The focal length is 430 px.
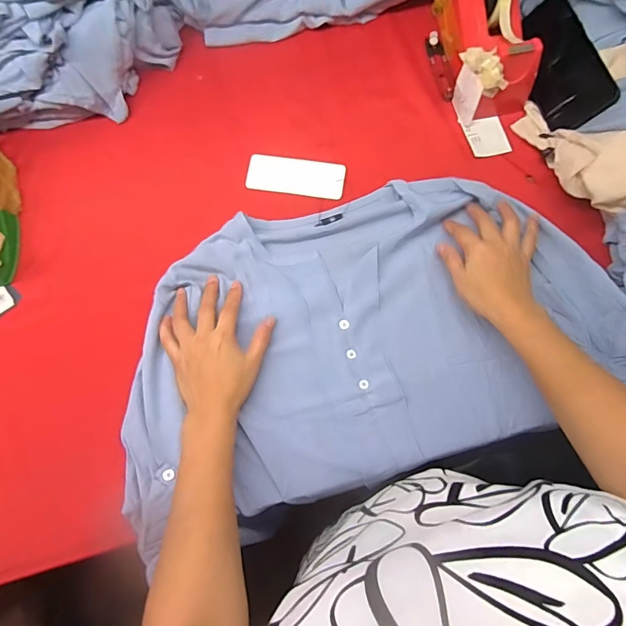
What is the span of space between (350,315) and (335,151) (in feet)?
0.714

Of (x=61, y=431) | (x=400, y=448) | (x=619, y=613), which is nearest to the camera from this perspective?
(x=619, y=613)

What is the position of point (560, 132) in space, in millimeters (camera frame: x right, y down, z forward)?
(305, -221, 510)

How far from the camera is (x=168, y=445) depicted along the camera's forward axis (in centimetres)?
46.4

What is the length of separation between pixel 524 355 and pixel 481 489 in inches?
6.05

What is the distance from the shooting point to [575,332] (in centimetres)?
47.0

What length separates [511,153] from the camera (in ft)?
1.764

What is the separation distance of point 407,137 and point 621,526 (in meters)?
0.477

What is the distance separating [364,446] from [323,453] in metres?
0.044

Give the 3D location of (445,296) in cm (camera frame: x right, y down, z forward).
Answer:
(15.7, -1.9, 49.3)

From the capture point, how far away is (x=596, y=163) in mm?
457

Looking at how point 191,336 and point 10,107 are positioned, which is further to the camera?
point 10,107

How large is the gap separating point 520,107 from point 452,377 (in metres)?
0.368

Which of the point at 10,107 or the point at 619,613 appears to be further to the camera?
the point at 10,107

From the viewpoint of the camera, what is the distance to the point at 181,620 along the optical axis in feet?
1.021

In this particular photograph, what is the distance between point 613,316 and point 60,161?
685mm

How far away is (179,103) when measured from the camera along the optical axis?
1.912 ft

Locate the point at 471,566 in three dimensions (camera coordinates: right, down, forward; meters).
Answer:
(0.090, 0.143, 0.232)

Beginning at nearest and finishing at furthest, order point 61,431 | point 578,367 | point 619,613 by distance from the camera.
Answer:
point 619,613, point 578,367, point 61,431

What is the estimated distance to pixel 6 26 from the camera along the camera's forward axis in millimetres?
477

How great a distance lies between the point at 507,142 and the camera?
54.2 centimetres

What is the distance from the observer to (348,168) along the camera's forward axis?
0.543 meters

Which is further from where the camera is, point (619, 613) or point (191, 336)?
point (191, 336)
